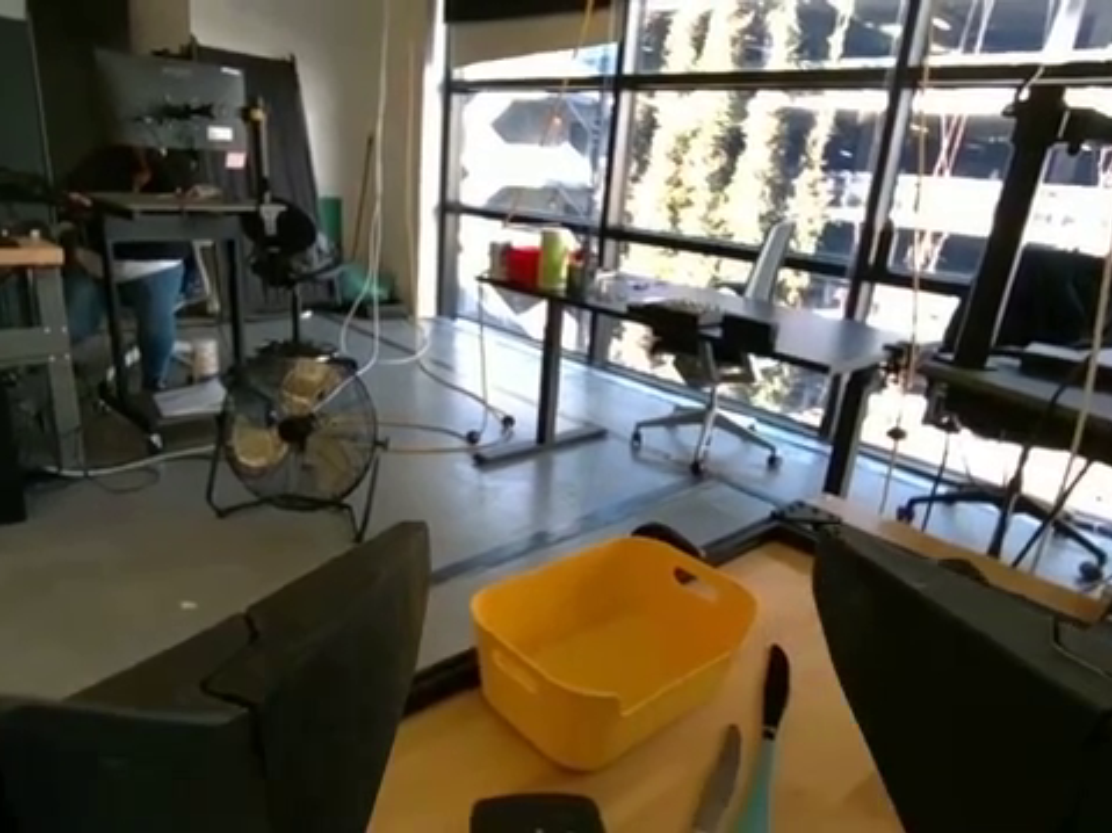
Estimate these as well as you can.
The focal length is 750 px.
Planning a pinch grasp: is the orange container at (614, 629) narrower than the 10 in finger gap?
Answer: Yes
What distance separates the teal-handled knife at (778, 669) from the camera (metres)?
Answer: I'd say 0.636 m.
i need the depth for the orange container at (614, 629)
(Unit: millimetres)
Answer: Around 661 mm.
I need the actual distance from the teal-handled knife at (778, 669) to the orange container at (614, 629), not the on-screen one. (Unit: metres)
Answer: Close to 0.143 m.
